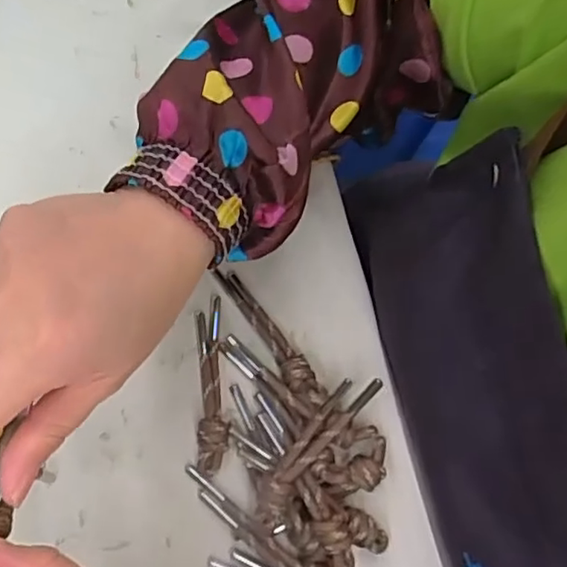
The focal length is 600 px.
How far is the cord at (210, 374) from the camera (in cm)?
31.6
